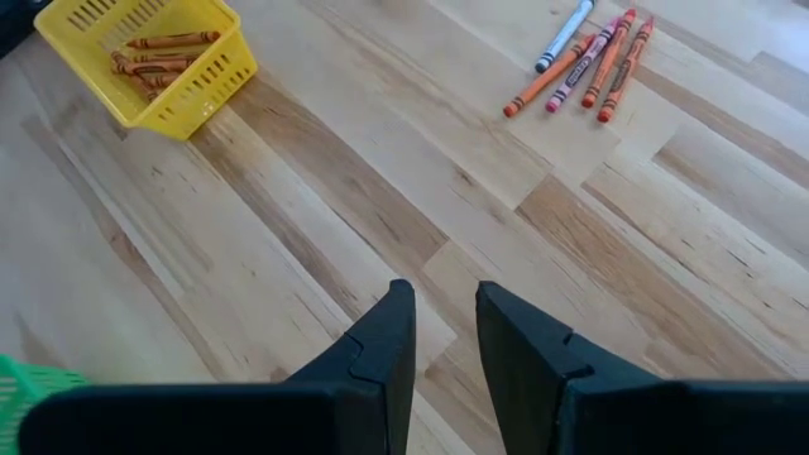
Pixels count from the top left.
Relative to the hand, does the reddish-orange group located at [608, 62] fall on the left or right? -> right
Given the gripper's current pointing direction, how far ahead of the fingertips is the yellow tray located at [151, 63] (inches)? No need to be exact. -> around 11 inches
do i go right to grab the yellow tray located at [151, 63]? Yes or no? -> no
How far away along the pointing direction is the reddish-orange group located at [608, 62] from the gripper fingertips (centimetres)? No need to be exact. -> around 23 centimetres
